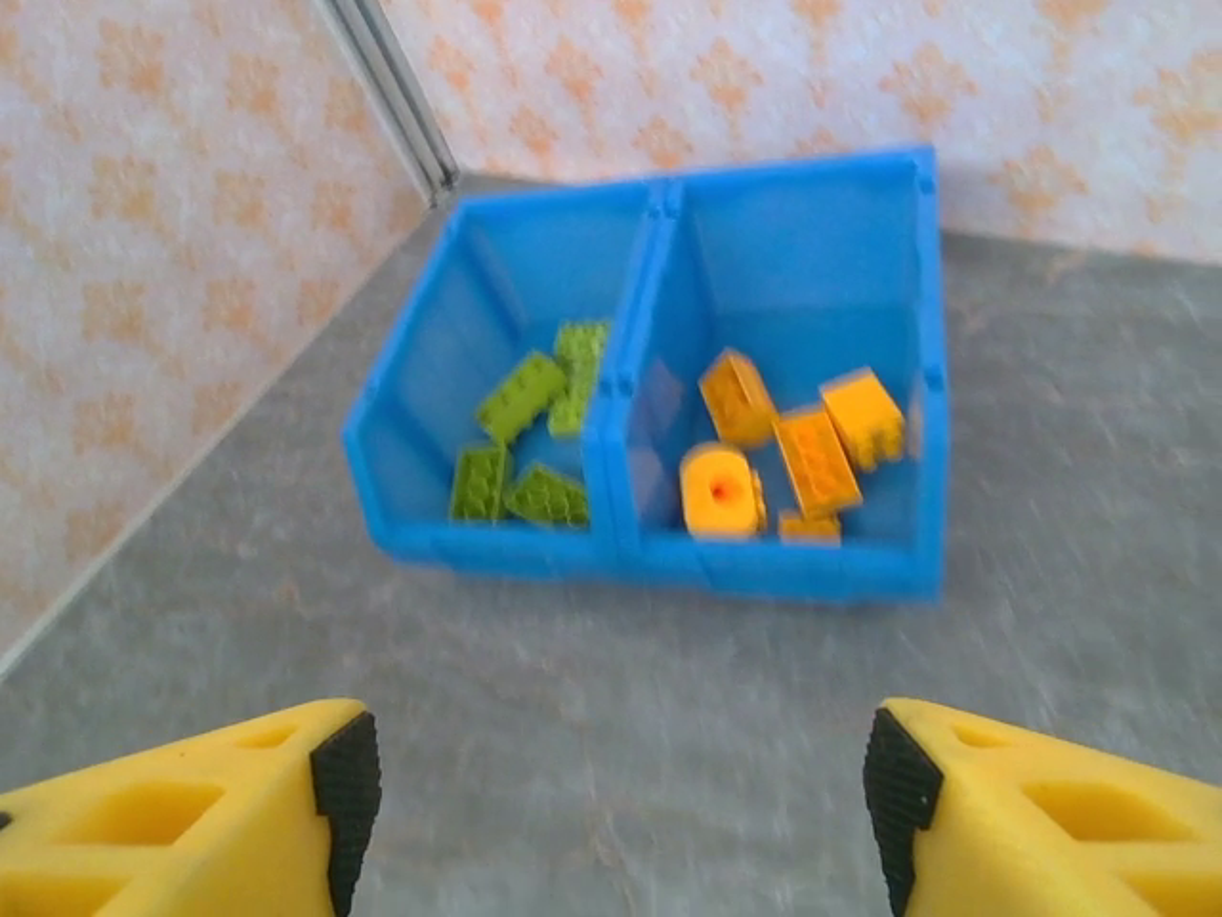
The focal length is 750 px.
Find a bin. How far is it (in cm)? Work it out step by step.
Position in the image: (764, 564)
Endpoints: (360, 397), (945, 373)
Size in pixels = sqrt((945 - 360)**2 + (397 - 373)**2) = 585 px
True size ~ 30.2 cm
Distance from the camera = focal length * true size / size in pixels = 750 * 30.2 / 585 = 38.7 cm
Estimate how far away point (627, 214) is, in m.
0.481
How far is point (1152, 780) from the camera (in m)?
0.069
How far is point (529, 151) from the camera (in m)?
0.716
